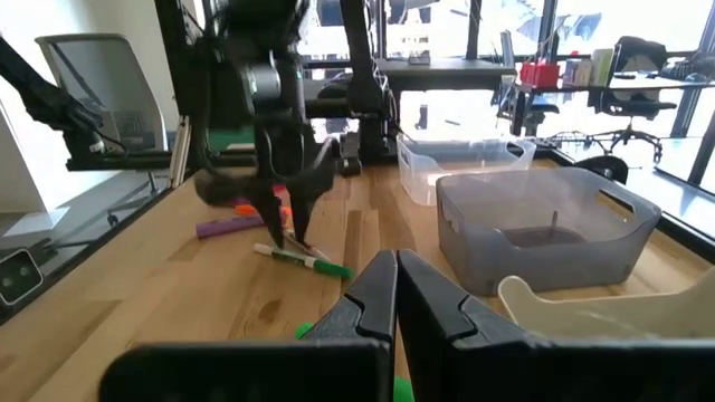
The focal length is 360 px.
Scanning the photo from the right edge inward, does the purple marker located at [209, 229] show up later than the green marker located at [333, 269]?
yes
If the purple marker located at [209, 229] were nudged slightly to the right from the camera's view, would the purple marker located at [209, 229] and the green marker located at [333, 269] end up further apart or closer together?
closer together
